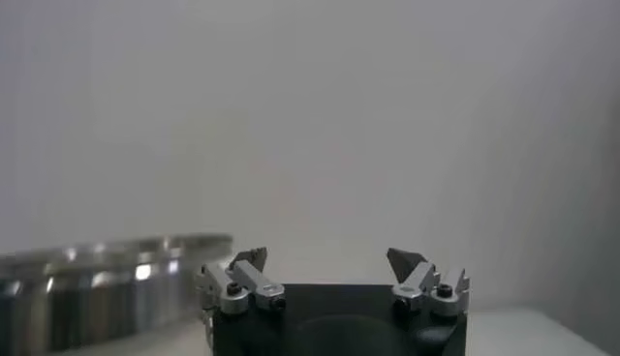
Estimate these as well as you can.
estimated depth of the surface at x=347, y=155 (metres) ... 0.638
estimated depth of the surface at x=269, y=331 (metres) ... 0.133
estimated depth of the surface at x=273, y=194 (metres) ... 0.628
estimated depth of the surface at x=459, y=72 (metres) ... 0.628
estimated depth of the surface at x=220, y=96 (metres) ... 0.602
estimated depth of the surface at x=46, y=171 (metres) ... 0.571
